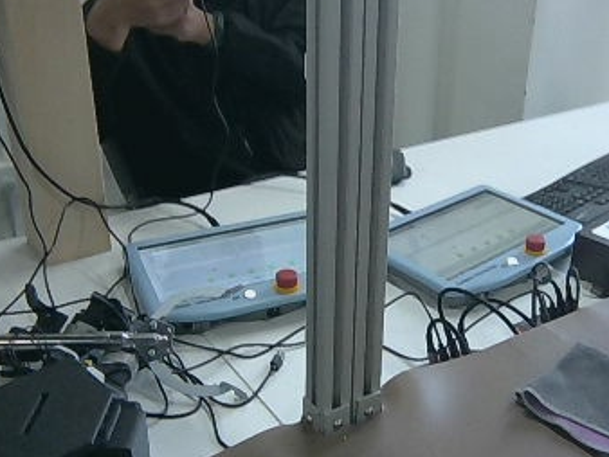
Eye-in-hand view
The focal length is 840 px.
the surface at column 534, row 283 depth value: 105.6 centimeters
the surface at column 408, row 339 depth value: 101.1 centimeters
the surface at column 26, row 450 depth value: 68.5 centimeters
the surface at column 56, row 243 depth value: 118.3 centimeters
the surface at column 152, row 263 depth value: 114.4 centimeters
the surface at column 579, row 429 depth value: 71.9 centimeters
